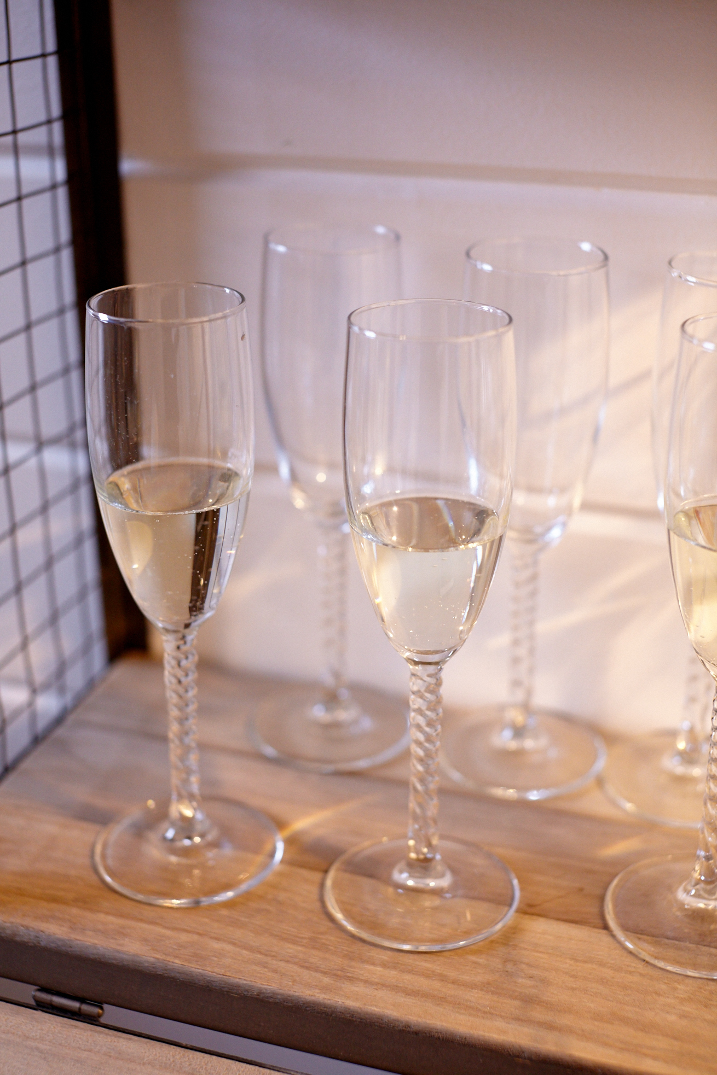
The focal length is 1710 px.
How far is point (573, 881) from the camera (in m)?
0.587
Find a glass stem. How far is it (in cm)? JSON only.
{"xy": [423, 784], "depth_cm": 56.6}
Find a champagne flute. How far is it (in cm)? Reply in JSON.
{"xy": [426, 584], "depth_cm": 51.7}
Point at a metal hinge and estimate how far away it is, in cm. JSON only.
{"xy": [67, 1004], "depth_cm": 55.6}
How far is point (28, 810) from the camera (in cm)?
62.5
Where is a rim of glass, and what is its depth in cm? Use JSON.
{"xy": [428, 338], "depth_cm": 49.7}
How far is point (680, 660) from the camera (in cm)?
66.6
